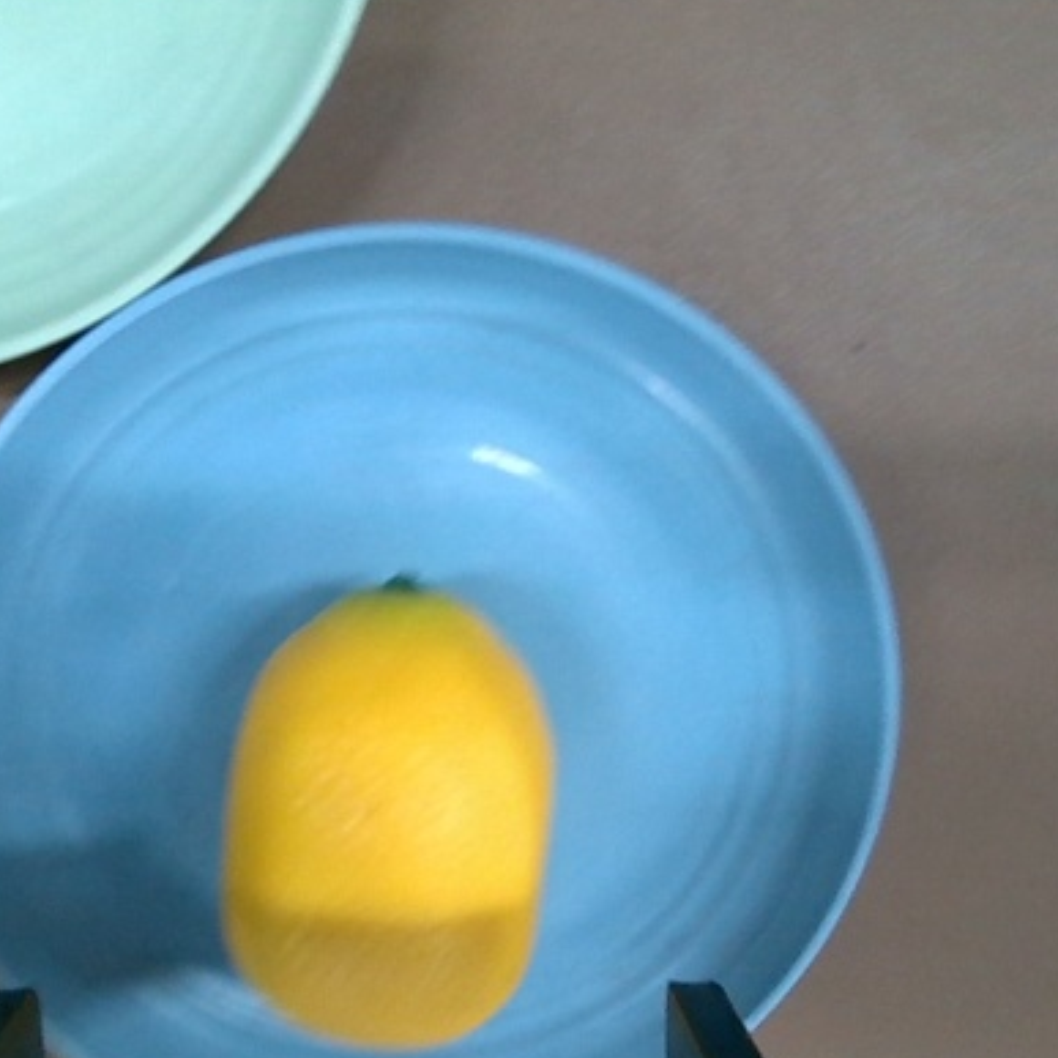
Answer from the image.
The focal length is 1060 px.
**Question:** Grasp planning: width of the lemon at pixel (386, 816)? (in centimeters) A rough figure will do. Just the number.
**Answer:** 6

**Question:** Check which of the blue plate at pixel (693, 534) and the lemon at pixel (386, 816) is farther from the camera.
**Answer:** blue plate

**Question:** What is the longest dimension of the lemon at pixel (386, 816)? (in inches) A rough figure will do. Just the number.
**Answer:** 3

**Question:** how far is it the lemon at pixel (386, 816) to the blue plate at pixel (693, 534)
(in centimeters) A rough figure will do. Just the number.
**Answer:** 9

